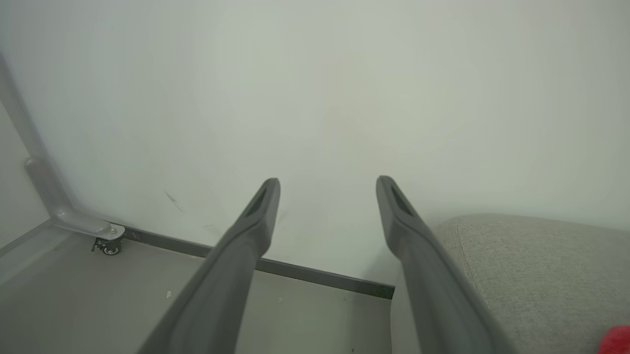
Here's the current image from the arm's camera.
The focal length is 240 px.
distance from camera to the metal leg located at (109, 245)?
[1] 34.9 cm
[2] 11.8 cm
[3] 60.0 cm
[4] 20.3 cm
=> 3
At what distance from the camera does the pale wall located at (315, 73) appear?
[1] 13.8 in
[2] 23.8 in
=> 1
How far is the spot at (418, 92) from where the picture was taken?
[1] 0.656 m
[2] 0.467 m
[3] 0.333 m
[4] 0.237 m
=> 3
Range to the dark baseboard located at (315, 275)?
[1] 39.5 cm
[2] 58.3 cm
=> 2
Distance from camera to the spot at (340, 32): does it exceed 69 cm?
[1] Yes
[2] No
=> 2
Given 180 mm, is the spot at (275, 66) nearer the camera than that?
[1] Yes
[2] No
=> 2
